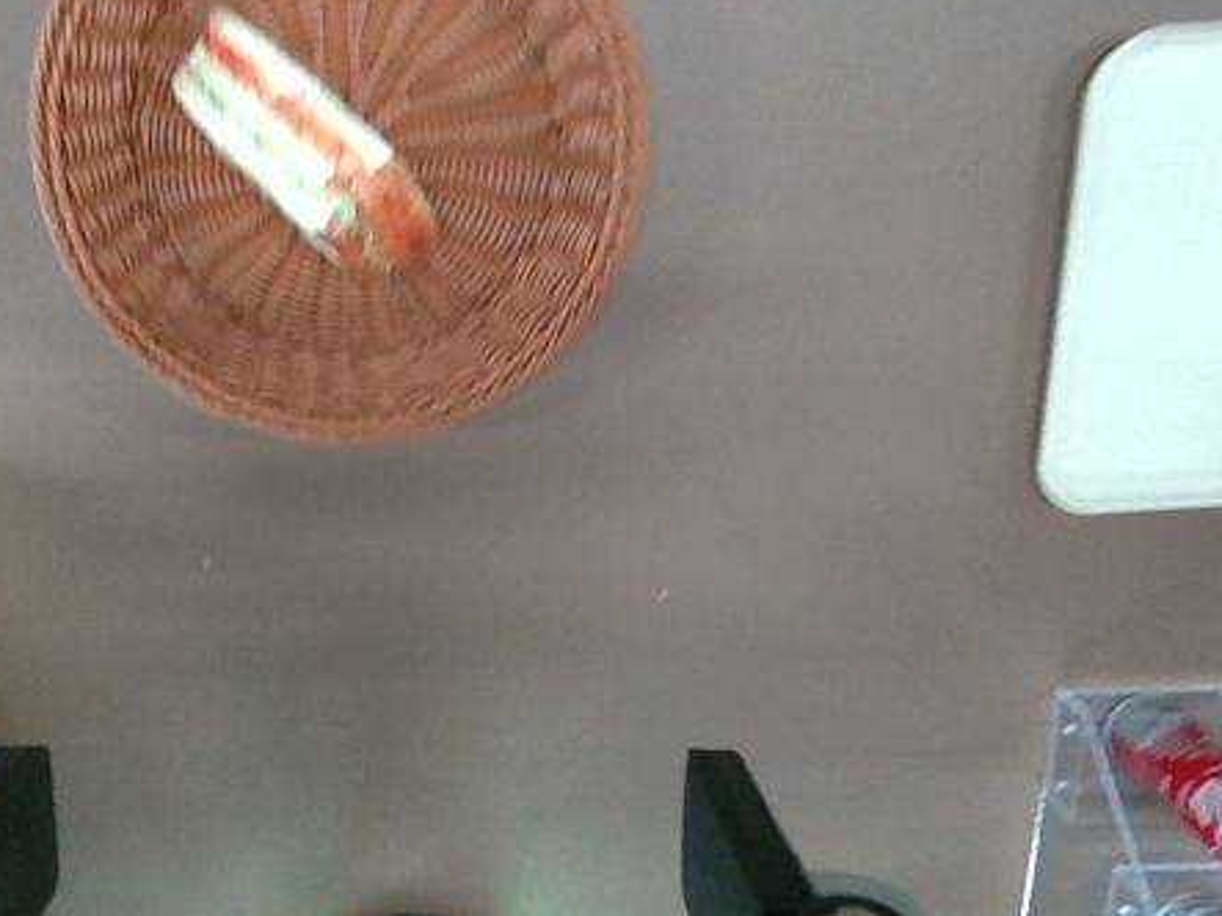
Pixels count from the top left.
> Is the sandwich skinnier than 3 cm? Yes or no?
no
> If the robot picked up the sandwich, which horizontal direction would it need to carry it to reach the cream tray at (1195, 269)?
right
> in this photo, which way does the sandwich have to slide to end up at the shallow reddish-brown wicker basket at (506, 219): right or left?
right
